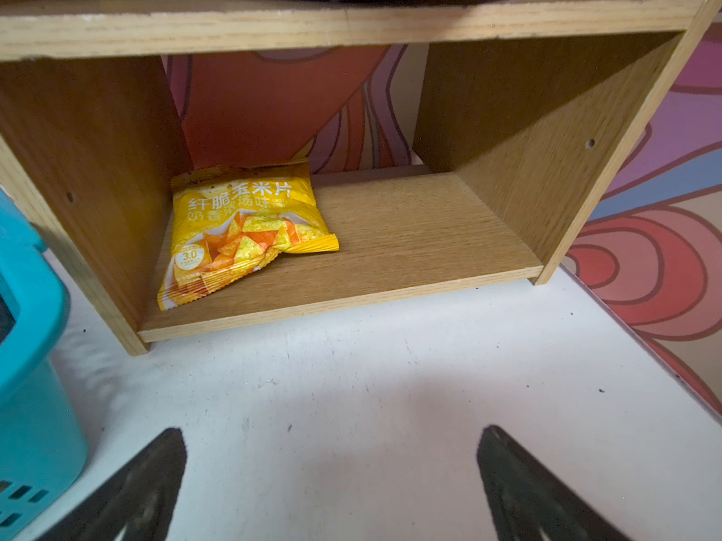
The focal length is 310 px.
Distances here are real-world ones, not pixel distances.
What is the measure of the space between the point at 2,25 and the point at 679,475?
0.344 metres

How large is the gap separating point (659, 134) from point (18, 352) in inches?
15.90

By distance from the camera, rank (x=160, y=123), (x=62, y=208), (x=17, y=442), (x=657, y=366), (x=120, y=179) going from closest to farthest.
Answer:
(x=17, y=442)
(x=62, y=208)
(x=120, y=179)
(x=657, y=366)
(x=160, y=123)

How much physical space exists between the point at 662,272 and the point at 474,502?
0.250 meters

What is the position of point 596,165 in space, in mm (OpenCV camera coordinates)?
(147, -62, 210)

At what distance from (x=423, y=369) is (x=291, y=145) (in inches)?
12.46

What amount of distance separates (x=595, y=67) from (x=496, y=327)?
0.539 feet

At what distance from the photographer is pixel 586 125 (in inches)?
8.35

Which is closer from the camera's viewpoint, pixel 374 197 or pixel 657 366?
pixel 657 366

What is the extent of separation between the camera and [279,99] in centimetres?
36.1

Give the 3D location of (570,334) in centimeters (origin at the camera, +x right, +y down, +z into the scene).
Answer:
(14.9, 4.3, 23.8)

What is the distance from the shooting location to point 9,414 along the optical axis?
9.8cm

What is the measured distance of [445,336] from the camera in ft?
0.747

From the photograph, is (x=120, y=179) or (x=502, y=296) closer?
(x=120, y=179)

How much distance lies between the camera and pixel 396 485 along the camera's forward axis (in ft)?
0.529

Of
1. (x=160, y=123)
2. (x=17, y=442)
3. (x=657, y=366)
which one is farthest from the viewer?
(x=160, y=123)

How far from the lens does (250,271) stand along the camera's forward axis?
8.49 inches

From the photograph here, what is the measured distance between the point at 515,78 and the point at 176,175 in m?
0.318

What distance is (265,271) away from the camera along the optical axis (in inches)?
8.97

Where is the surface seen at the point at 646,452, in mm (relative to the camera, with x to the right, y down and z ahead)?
(154, 93, 185)

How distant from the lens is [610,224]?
31.3 centimetres

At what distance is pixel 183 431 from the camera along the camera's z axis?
0.552ft
